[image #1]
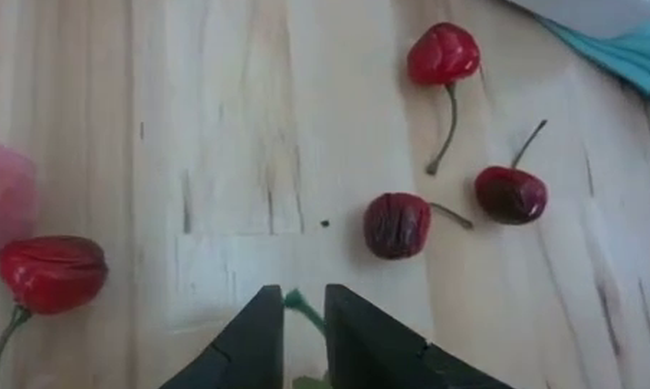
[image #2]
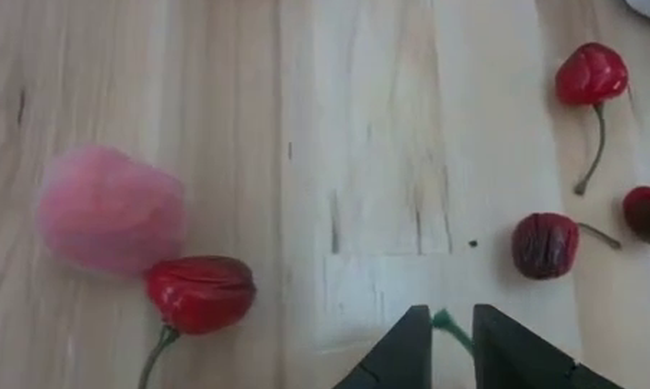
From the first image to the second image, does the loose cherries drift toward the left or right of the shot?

right

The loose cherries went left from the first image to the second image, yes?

no

